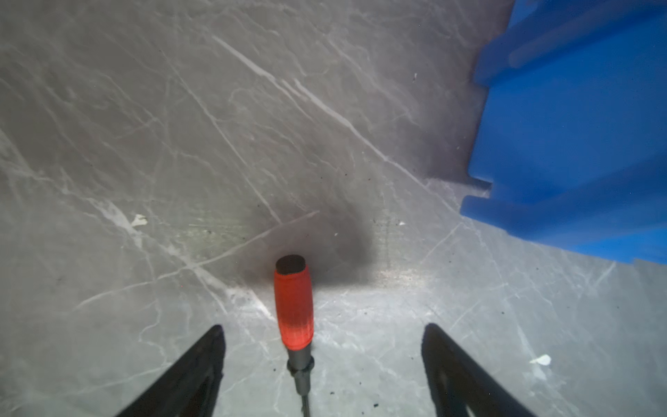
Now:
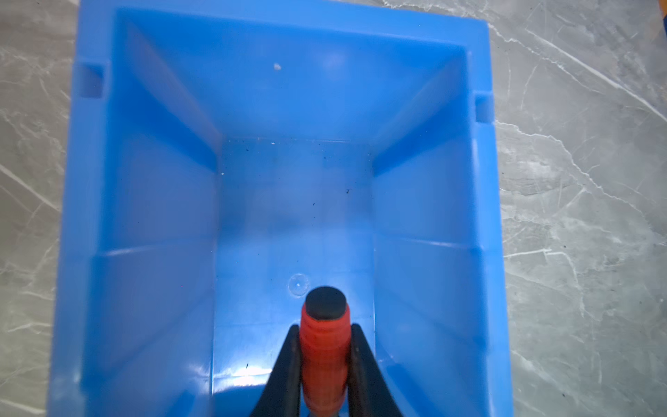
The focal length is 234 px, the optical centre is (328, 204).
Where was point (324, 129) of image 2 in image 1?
out of view
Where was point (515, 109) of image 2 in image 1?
out of view
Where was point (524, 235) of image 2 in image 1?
out of view
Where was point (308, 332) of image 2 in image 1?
moved
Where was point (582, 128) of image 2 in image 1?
out of view
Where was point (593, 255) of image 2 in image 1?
out of view
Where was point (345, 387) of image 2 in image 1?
on the gripper
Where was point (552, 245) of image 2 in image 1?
out of view
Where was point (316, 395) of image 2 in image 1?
moved
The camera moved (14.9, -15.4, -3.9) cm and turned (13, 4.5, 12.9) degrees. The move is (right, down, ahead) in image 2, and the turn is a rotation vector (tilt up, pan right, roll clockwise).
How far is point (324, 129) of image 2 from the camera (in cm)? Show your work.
Same point in image 1: out of view, so can't triangulate
Depth by eye ≈ 17.8 cm
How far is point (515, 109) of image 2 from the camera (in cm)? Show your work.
Same point in image 1: out of view, so can't triangulate
Depth by eye ≈ 23.5 cm
